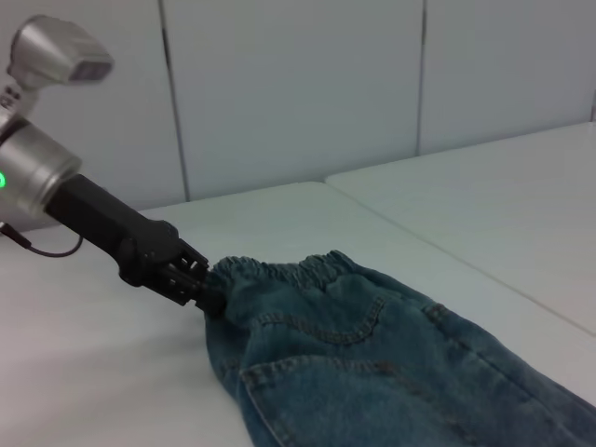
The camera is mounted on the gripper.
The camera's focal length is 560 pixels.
Operator: Along the viewing direction, how far away is the spot at pixel [566, 164]?
A. 130 cm
B. 88 cm
C. 40 cm
D. 59 cm
Robot: B
Operator: Along the viewing direction, how far away is the spot at pixel [50, 338]?
A. 74 cm
B. 49 cm
Robot: B
Operator: Along the viewing direction, how far away is the spot at pixel [101, 140]?
A. 33 cm
B. 72 cm
Robot: B
Operator: Along the viewing direction, how far away is the spot at pixel [74, 131]?
A. 71 cm
B. 282 cm
C. 561 cm
D. 141 cm
Robot: A
Operator: Along the viewing direction, how far away is the spot at pixel [348, 119]?
A. 233 cm
B. 86 cm
C. 382 cm
D. 142 cm
Robot: B
Operator: Along the viewing direction, how far away is the spot at pixel [477, 408]?
A. 101 cm
B. 61 cm
C. 23 cm
D. 37 cm
Robot: D
Operator: Measure the spot at pixel [101, 140] to the spot at pixel [348, 119], straight line.
A. 70 cm
B. 36 cm
C. 10 cm
D. 18 cm
Robot: B
Operator: What's the depth of the spot at pixel [122, 154] in this frame?
A. 74 cm
B. 32 cm
C. 48 cm
D. 114 cm
Robot: A
